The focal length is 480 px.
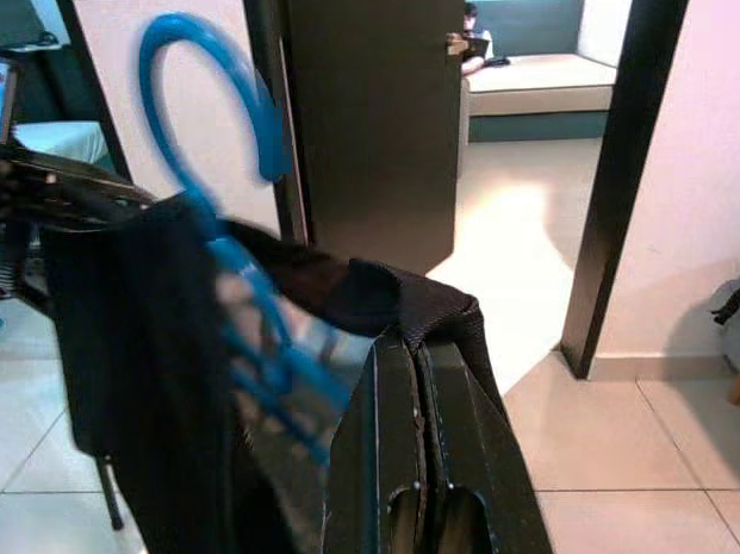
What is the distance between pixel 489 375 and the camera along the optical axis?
0.337ft

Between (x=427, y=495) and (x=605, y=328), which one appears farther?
(x=605, y=328)

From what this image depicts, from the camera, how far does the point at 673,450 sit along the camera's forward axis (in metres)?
1.059

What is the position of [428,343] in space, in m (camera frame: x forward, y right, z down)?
(0.091, 0.011, 0.013)

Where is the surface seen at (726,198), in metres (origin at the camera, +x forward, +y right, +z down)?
(0.968, 0.720, -0.159)

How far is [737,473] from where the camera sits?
1005 mm

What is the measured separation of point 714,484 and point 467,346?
1197 mm

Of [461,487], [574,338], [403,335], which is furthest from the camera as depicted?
[574,338]

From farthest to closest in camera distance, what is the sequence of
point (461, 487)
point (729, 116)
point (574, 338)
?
point (574, 338) → point (729, 116) → point (461, 487)

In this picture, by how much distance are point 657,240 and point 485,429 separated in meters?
1.125

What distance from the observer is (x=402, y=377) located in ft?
0.266

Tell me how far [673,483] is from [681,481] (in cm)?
1.4

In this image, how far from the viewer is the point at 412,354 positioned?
0.088 meters

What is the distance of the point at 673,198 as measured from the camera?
38.46 inches

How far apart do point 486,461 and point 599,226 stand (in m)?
1.147

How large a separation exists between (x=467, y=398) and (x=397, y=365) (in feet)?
0.043

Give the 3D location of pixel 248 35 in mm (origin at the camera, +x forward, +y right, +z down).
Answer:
(872, -222, -443)

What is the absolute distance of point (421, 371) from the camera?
0.084 metres

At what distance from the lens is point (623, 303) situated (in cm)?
110.3

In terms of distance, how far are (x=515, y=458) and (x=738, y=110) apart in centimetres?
111.0

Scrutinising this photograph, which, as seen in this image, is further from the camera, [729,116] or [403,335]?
[729,116]

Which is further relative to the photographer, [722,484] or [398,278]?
[722,484]

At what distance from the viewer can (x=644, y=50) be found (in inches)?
35.92
